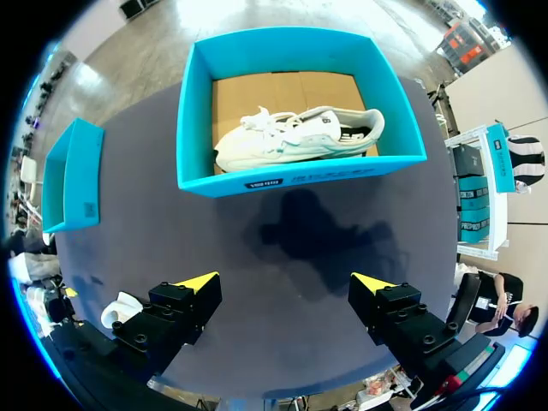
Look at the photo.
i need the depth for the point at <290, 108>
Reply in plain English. The distance between the lens and the point at <290, 108> is 0.341 metres.
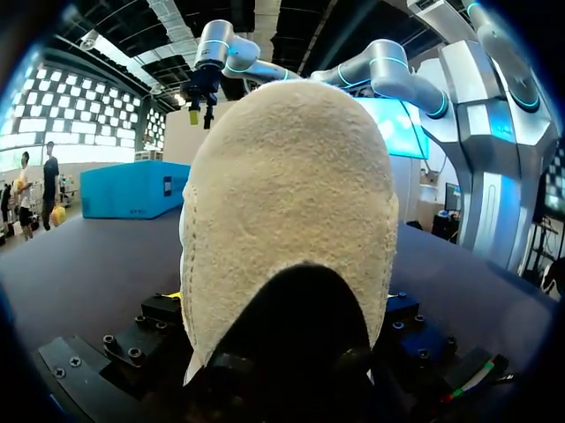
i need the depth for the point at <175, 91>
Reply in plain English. The distance between the lens and the point at <175, 91> is 4.339 metres.
